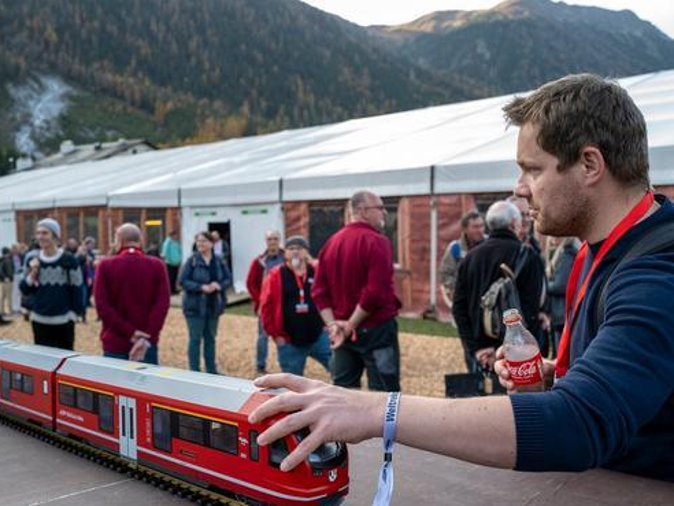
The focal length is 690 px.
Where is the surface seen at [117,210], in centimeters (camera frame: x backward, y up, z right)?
(-2249, 136, -705)

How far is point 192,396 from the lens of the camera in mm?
2949

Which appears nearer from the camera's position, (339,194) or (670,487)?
(670,487)

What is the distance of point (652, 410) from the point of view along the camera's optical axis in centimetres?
135

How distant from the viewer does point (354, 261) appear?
6104 mm

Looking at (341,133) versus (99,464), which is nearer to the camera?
(99,464)

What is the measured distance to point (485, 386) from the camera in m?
7.86

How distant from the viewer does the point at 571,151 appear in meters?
1.60

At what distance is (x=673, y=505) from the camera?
2.04m

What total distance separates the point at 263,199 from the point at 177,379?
46.1 ft

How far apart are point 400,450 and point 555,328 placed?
4.95 meters

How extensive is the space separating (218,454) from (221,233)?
1613 centimetres

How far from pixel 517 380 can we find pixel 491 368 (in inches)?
139

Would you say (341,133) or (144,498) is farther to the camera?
(341,133)

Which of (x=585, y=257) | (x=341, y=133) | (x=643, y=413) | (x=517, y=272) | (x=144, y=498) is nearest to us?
(x=643, y=413)

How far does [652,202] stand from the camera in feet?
5.67

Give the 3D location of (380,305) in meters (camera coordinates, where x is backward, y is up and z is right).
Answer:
(-5.98, -0.45, 0.37)

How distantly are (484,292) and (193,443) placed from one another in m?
3.59

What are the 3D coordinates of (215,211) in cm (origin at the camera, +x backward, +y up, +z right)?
(-1866, 110, -324)

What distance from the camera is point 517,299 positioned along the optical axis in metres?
5.68

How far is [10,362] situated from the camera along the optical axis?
4.56m

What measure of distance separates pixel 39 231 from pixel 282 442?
221 inches

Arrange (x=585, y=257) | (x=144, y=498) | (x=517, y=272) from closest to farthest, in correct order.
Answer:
(x=585, y=257) < (x=144, y=498) < (x=517, y=272)
